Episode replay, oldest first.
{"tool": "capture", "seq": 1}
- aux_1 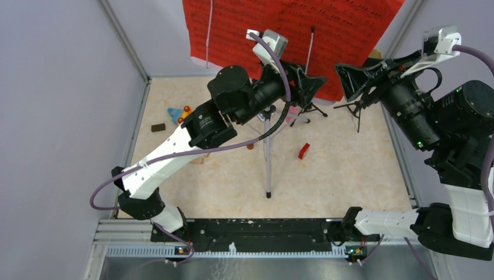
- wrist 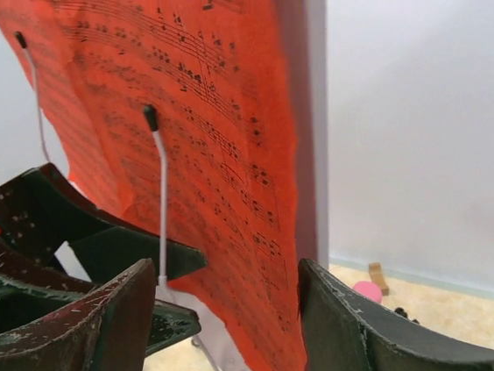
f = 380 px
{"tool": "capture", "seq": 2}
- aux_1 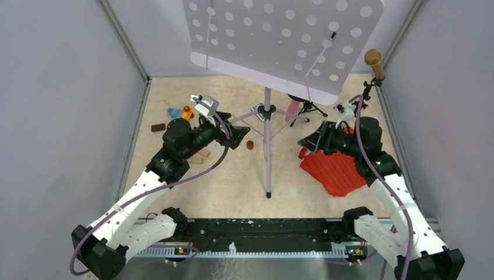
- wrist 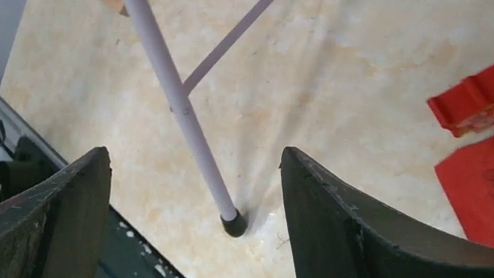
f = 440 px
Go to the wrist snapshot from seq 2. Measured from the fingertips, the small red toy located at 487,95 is one hundred seventy-three millimetres away.
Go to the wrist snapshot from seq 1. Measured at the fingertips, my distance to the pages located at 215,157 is forty-three millimetres.
